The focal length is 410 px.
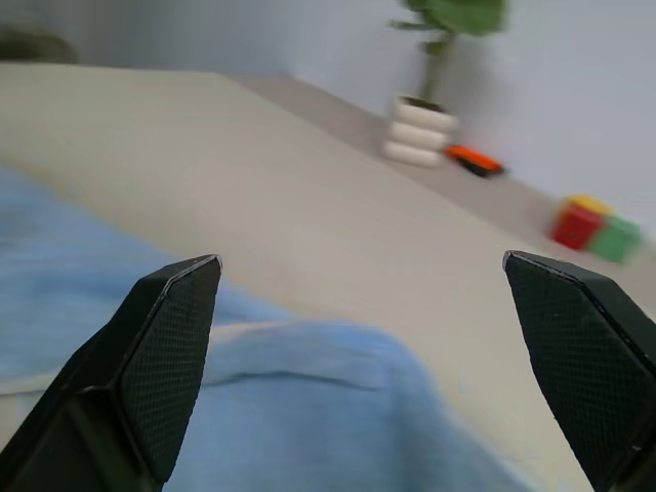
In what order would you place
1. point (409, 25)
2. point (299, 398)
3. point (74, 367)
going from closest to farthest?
point (74, 367) < point (299, 398) < point (409, 25)

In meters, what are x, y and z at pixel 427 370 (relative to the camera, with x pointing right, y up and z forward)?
(0.060, -0.072, 0.233)

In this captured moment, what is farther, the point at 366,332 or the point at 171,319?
the point at 366,332

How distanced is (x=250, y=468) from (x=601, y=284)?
15.3cm

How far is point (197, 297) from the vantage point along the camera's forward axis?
8.7 centimetres

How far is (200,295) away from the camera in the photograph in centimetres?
8.9

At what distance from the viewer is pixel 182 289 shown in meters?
0.08

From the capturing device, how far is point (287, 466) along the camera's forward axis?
0.567ft

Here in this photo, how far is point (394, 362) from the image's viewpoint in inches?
8.58

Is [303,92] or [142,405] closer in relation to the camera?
[142,405]

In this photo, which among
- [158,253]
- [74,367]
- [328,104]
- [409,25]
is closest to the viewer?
[74,367]

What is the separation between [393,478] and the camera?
17.6 centimetres

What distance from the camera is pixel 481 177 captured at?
24.24 inches

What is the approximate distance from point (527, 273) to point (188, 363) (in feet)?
0.25

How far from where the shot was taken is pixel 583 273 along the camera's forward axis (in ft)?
0.26

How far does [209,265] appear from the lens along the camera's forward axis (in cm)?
9.5

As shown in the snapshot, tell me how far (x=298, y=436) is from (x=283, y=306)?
0.302 ft

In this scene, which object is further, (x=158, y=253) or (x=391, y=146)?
(x=391, y=146)

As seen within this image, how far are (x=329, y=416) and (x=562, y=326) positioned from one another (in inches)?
5.60

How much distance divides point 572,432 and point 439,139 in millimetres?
576

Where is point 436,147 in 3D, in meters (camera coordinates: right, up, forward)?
(0.168, 0.148, 0.609)

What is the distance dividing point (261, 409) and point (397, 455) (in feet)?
0.22

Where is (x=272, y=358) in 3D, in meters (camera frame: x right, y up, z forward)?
(-0.027, -0.059, 0.213)
